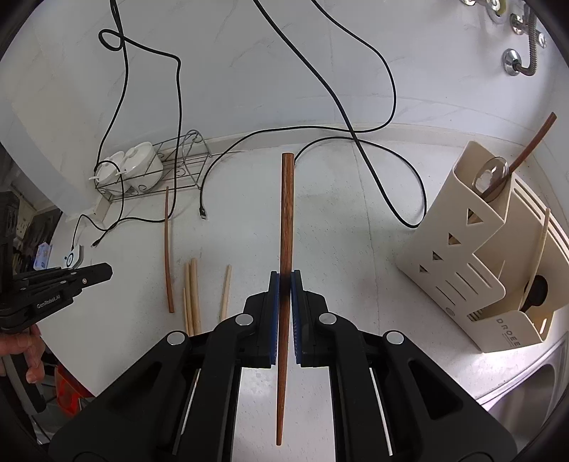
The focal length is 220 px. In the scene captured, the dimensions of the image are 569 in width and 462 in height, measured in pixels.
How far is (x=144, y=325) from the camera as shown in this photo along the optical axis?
27.0 centimetres

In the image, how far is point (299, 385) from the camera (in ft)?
0.670

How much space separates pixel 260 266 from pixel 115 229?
0.371 m

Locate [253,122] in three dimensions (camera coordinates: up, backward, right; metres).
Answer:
(0.197, -0.388, -0.056)

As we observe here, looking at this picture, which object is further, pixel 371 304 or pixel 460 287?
pixel 371 304

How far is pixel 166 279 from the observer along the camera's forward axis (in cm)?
30.7

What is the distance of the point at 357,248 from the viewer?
0.283 metres

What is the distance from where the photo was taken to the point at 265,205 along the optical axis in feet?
1.141

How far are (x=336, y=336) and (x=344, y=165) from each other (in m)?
0.341

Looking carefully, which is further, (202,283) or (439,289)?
(202,283)

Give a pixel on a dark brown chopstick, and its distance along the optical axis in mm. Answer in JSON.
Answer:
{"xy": [286, 227], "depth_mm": 127}

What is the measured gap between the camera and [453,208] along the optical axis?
0.132 metres

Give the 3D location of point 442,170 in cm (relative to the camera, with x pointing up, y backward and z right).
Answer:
(10.1, -32.3, 30.2)

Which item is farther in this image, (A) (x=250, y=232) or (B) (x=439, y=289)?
(A) (x=250, y=232)

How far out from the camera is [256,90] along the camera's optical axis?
32.8cm

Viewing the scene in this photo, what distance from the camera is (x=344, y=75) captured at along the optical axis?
11.43 inches

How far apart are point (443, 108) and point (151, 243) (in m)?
0.620

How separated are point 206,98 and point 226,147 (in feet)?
0.383
